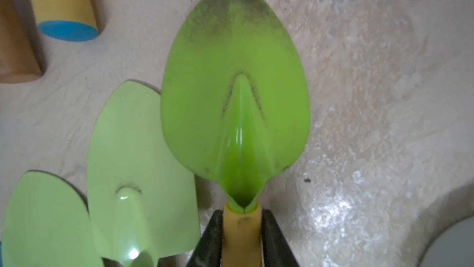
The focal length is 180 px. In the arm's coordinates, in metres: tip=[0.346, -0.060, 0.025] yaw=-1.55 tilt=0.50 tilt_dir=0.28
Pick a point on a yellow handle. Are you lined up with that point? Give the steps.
Yellow handle: pixel (241, 263)
Going straight down, the gripper lands at: (243, 224)
Offset right in the picture ~ 0.002 m
Offset up in the picture ~ -0.005 m
Picture right, in the arm's axes = (cos(yaw), sin(yaw)) = (cos(-1.55), sin(-1.55)) = (0.021, -1.000)
Picture up, in the arm's axes = (-sin(yaw), cos(yaw)) = (1.000, 0.021)
Move = offset right * picture right + offset up * picture up = 0.002 * (0.021, -1.000) + (-0.005) * (1.000, 0.021) = (-0.005, -0.002) m
Goal = tip + move = (0.346, -0.060) + (-0.005, -0.002) = (0.341, -0.062) m
Length of the move = sqrt((-0.005)**2 + (-0.002)**2) = 0.005 m
Lined up (within 0.02 m)? 0.005 < 0.02, so yes
